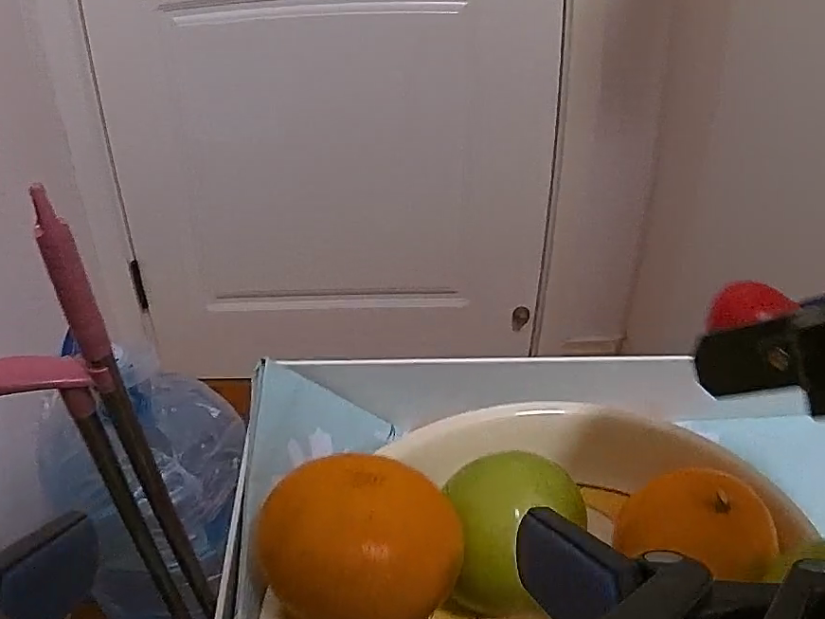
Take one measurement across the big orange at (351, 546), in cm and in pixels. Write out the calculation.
Real span: about 5.6 cm
Edge pixels: (255, 546), (462, 546)
Span in pixels = 462 - 255 = 207 px
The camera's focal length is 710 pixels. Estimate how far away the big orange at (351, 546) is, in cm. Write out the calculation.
Distance from the camera = focal length * real span / span in pixels = 710 * 5.6 / 207 = 19.2 cm
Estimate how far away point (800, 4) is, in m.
0.574
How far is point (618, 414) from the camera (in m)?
0.251
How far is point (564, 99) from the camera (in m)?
1.025
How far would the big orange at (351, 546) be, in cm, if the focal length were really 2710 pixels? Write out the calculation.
Distance from the camera = focal length * real span / span in pixels = 2710 * 5.6 / 207 = 73.3 cm
